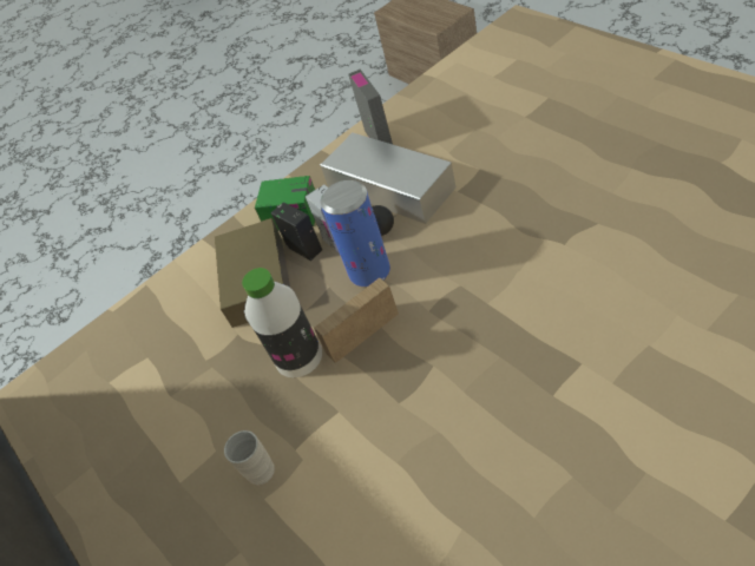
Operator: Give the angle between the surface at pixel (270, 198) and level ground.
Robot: 0°.
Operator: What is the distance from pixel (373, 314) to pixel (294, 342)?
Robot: 97 millimetres.
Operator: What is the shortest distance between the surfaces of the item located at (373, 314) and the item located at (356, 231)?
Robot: 35 millimetres.
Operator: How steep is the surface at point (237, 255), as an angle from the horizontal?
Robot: 0°.
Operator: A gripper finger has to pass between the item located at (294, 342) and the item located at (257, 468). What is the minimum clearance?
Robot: 96 millimetres.
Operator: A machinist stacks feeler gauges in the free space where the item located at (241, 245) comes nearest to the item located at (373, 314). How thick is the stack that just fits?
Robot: 86 millimetres.
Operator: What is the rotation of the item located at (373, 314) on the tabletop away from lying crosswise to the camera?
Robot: 38°.
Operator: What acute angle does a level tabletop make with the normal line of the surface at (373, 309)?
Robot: 0°.
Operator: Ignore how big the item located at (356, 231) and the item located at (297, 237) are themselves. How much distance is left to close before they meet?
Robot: 54 millimetres.
